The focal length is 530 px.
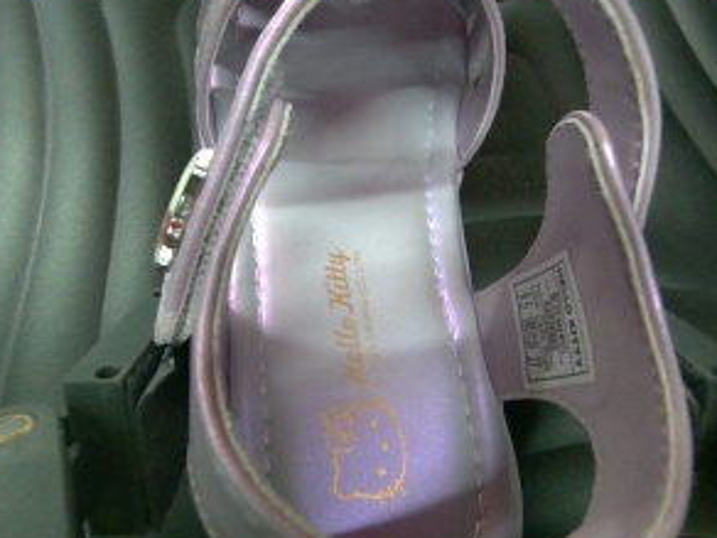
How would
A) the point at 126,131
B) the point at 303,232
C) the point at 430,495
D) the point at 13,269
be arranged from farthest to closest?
the point at 126,131 → the point at 13,269 → the point at 303,232 → the point at 430,495

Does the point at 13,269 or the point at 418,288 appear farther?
the point at 13,269

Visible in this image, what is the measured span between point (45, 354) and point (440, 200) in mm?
90

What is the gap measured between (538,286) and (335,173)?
4.4cm

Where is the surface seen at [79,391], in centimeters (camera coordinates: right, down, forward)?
(-3.5, 1.5, 6.5)

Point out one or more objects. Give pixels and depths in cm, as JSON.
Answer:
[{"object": "purple sandal", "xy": [394, 352], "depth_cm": 9.0}]

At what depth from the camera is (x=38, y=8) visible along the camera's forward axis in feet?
0.526

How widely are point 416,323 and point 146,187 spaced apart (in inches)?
3.23

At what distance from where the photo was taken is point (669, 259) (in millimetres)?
137

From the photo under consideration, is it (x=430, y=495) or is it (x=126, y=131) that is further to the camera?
(x=126, y=131)

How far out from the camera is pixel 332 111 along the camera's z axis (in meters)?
0.105

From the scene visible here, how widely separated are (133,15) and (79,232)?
0.079 metres

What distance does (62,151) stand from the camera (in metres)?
0.137

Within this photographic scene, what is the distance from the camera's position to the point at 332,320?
0.091m

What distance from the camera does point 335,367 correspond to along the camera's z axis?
3.44 inches

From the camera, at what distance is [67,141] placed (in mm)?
138

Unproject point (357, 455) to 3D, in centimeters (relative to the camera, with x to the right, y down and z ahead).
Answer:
(0.0, 2.8, 8.1)

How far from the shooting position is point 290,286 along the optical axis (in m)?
0.093
